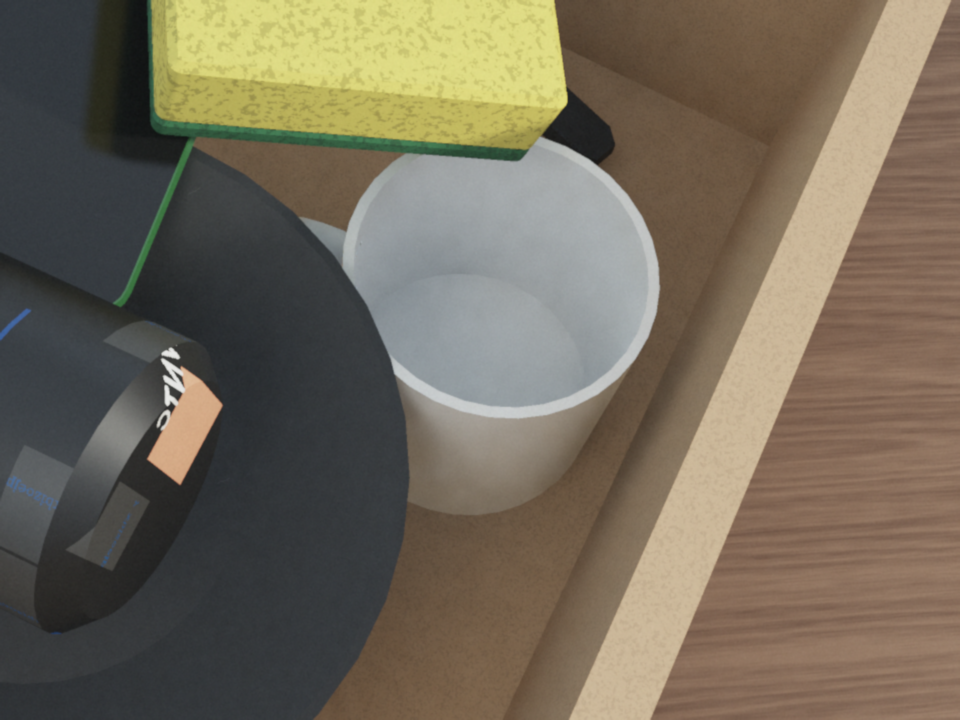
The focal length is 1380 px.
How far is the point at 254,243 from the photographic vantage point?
366 mm

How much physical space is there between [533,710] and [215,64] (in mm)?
170

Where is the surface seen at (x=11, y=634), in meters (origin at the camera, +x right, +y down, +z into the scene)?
(-0.115, 0.067, 0.338)

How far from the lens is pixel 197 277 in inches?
14.52

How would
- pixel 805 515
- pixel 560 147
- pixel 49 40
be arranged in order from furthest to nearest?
pixel 805 515
pixel 560 147
pixel 49 40

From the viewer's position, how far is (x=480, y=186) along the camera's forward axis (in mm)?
417

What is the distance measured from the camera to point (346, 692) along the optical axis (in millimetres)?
418

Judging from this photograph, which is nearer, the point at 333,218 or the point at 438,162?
the point at 438,162

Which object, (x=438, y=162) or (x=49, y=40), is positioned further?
(x=438, y=162)

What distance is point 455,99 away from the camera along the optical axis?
1.093 ft

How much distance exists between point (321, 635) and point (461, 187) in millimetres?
145

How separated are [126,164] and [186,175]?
1.9 centimetres

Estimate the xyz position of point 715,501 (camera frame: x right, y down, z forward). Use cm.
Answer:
(4.7, 2.8, 27.8)

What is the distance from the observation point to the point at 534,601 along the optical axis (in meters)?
0.44

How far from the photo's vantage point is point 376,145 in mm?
351

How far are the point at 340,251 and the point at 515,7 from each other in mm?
85

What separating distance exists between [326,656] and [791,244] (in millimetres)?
149

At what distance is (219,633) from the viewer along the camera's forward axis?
34.7cm

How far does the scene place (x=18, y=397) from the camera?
256 mm

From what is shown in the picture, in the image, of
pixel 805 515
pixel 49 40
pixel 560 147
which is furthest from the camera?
pixel 805 515

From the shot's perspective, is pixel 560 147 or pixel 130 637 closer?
pixel 130 637

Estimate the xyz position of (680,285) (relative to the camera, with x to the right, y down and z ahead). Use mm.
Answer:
(71, -26, 486)

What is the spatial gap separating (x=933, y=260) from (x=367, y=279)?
21.6 centimetres
